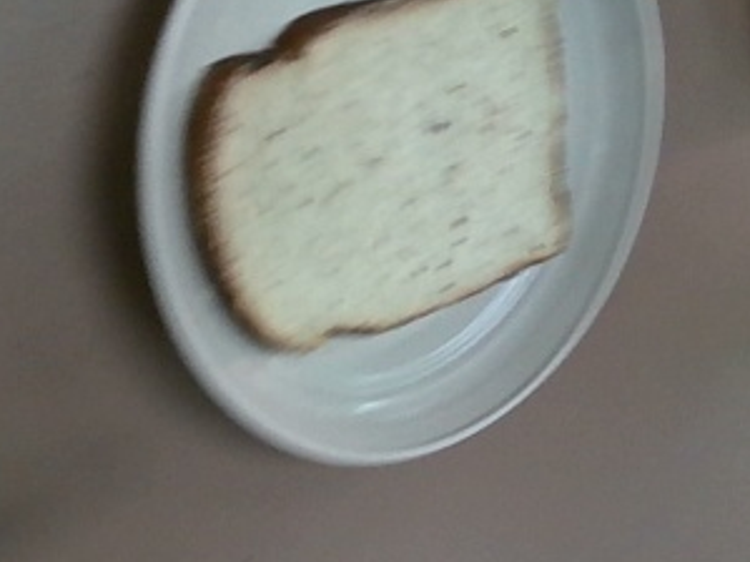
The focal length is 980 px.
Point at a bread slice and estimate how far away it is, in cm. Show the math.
Position in the image: (380, 159)
Endpoints: (341, 6), (444, 305)
Apparent size = sqrt((444 - 341)**2 + (305 - 6)**2) = 316 px
Physical size ~ 10.4 cm
Distance = focal length * physical size / apparent size = 980 * 10.4 / 316 = 32.3 cm
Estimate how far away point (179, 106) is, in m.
0.26
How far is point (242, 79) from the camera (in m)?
0.27
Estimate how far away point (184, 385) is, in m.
0.30
